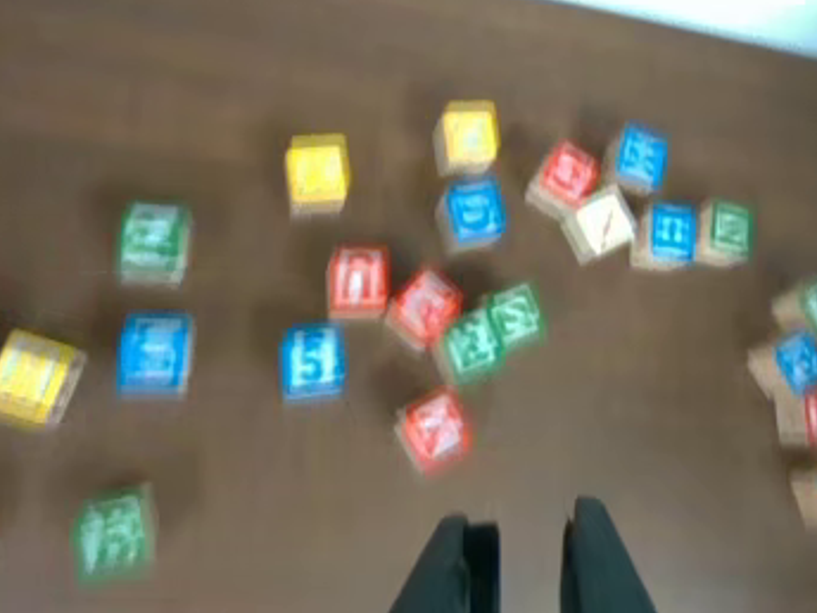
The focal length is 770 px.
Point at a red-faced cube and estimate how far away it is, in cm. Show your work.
Position in the image: (362, 264)
Edge pixels: (358, 248), (358, 317)
Span in the image = 317 - 248 = 69 px
Physical span ~ 3.8 cm
Depth = focal length * physical span / span in the image = 770 * 3.8 / 69 = 42.4 cm
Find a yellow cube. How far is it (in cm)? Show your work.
Position in the image: (319, 177)
Edge pixels: (289, 175), (348, 170)
Span in the image = sqrt((348 - 289)**2 + (175 - 170)**2) = 59 px
Physical span ~ 3.2 cm
Depth = focal length * physical span / span in the image = 770 * 3.2 / 59 = 41.8 cm
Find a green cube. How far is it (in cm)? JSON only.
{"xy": [112, 528], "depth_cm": 37.2}
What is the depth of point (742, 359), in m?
0.516
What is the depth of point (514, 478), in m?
0.460
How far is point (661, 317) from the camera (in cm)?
50.5
